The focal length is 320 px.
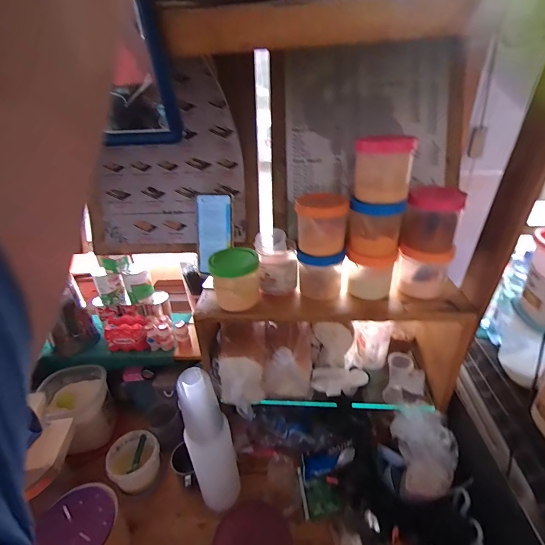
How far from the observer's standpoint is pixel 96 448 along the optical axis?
35.01 inches

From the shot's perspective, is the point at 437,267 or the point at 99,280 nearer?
the point at 437,267

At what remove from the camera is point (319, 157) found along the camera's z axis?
60.7 centimetres

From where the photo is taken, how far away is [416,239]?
1.826 feet

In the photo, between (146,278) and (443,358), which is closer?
(443,358)

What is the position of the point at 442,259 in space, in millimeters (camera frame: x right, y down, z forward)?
(294, -22, 550)

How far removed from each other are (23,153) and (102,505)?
2.412 ft

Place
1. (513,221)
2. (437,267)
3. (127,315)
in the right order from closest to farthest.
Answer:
(513,221) → (437,267) → (127,315)

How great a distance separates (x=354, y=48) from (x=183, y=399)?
708 millimetres

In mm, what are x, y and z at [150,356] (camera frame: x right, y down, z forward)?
(-351, 241, 914)

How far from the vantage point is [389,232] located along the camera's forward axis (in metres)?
0.533

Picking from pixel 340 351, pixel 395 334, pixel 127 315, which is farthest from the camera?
pixel 127 315

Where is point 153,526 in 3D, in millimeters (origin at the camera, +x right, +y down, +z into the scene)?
(-270, 578, 727)

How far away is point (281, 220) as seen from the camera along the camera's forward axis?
63.0 cm

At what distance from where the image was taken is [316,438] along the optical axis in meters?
0.775

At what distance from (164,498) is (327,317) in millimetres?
603

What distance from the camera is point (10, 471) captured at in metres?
0.202

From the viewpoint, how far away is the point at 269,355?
0.646 metres

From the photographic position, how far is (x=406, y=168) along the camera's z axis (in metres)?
0.477

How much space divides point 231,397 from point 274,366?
0.355 ft

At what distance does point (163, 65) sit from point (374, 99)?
400 millimetres

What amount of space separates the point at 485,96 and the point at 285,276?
52.4 centimetres
